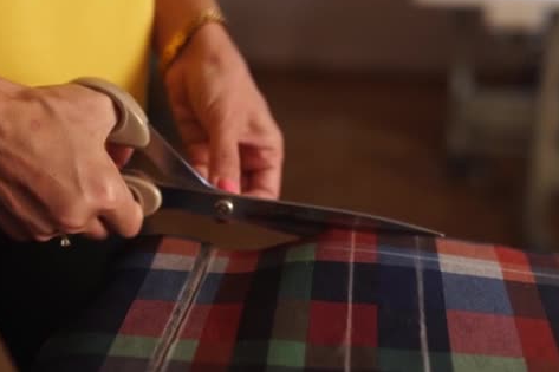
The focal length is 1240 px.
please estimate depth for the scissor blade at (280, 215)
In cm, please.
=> 70.6 centimetres
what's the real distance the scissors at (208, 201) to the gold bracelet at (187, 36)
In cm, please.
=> 13.1 centimetres
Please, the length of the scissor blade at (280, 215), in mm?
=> 160 millimetres
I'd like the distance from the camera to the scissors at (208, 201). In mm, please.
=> 716 millimetres
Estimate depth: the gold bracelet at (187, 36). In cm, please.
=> 79.4 centimetres
